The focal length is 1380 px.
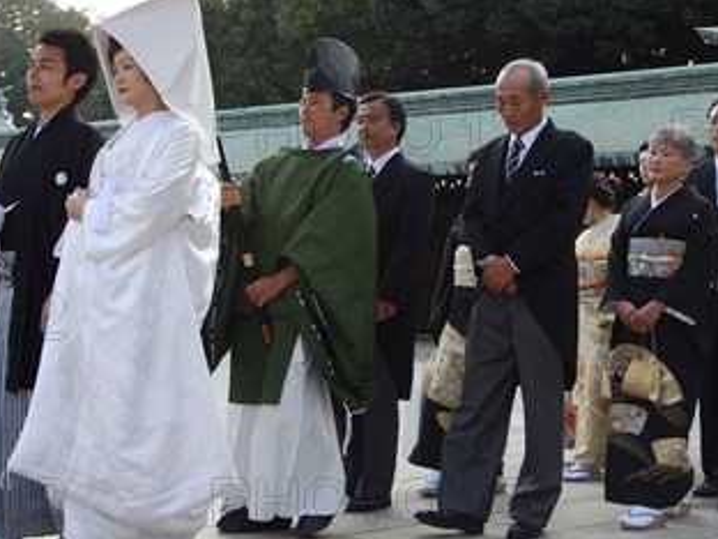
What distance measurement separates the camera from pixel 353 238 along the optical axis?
5531mm

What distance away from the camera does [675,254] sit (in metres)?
5.94

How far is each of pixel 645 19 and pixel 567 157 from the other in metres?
22.5

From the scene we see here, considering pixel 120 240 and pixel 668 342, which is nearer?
pixel 120 240

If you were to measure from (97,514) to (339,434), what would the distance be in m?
1.52

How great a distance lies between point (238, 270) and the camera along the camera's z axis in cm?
563

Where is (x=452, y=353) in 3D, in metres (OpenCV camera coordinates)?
(0.44, 0.40, 6.53)

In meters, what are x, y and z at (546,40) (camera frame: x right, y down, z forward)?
(3.90, -4.77, 28.35)

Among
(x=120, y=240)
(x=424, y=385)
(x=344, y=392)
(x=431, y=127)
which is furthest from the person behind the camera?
(x=431, y=127)

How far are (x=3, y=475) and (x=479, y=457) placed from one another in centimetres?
183

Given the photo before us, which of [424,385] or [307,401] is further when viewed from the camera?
[424,385]

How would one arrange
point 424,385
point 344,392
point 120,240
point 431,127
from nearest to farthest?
1. point 120,240
2. point 344,392
3. point 424,385
4. point 431,127

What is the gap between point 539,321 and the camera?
5.56 metres

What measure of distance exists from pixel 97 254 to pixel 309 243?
1074 millimetres

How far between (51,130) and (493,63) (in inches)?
1029

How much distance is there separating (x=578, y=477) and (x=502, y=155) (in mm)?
2363

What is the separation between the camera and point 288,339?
5417mm

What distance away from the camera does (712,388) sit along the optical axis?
264 inches

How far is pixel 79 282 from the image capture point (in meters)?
4.70

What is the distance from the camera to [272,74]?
111ft

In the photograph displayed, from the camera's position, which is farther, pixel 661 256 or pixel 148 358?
pixel 661 256

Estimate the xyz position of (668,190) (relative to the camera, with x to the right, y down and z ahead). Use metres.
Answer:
(1.38, -0.35, 6.09)

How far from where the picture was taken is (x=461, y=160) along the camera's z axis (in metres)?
21.0
